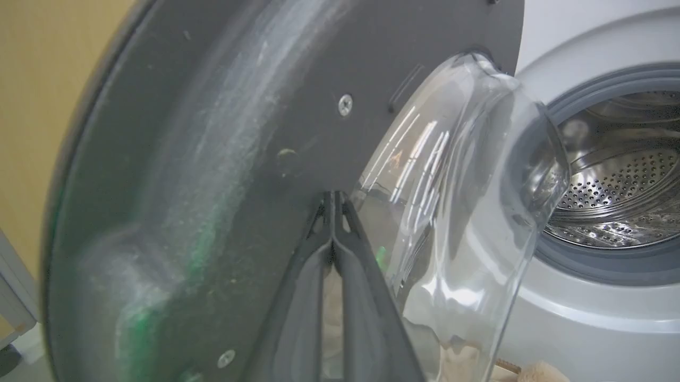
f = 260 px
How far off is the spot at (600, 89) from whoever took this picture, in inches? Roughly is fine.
13 in from the camera.
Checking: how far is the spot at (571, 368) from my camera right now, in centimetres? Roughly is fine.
47 cm or so.
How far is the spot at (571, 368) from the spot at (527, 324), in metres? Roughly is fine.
I'd say 0.13 m.
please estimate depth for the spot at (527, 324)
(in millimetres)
About 486 mm from the camera.
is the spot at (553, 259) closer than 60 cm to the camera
Yes.
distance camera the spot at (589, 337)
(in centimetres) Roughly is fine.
Looks like 43 cm.
